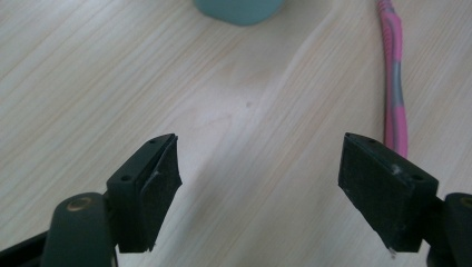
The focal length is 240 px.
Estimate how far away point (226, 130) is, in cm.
15.4
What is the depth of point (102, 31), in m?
0.17
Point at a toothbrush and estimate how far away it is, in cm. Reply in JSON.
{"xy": [395, 140], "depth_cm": 15.1}
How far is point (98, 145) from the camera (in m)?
0.15
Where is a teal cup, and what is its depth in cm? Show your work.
Location: (242, 12)
Edges: (203, 12), (274, 12)
Apparent size = 274 - 203 = 71 px
True size ≈ 5.0 cm
Depth = focal length × true size / apparent size = 240 × 5.0 / 71 = 16.9 cm
